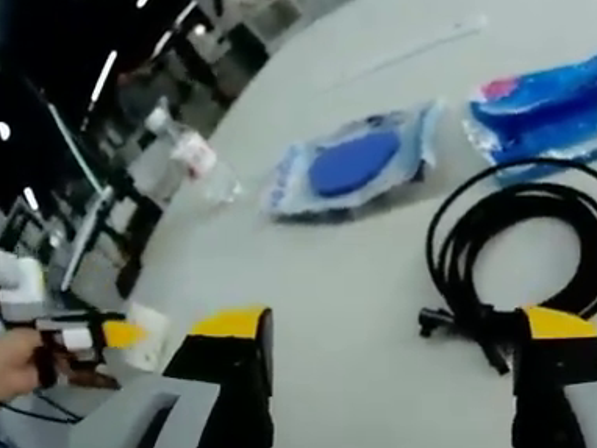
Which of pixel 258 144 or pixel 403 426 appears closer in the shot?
pixel 403 426

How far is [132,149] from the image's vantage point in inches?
133.75

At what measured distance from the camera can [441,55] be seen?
0.340 metres

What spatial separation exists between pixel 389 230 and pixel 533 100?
14.9cm

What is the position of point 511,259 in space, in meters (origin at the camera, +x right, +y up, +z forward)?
(0.123, -0.026, 0.166)

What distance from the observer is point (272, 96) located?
28.01 inches

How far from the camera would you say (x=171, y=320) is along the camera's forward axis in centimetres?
43.7

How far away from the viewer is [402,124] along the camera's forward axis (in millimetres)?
302

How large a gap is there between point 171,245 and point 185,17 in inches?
170.34

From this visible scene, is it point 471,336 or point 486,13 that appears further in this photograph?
point 486,13

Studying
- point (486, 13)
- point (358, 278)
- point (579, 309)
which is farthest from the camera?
point (486, 13)

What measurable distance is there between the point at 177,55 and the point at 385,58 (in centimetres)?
433.6

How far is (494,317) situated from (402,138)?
20.0cm

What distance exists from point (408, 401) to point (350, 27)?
0.759 m

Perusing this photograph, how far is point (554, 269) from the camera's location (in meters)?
0.143

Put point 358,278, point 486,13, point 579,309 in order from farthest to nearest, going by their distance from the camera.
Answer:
1. point 486,13
2. point 358,278
3. point 579,309

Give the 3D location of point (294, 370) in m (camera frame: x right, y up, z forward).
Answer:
(-0.009, -0.115, 0.243)

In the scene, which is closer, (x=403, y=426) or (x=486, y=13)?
(x=403, y=426)

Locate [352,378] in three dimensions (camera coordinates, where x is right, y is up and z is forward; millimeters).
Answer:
(29, -105, 205)

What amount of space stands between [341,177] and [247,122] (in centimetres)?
46.5

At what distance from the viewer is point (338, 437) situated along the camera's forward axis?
18.5 cm

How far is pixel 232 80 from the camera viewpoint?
3.930 m

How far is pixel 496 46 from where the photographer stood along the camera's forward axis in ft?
0.906
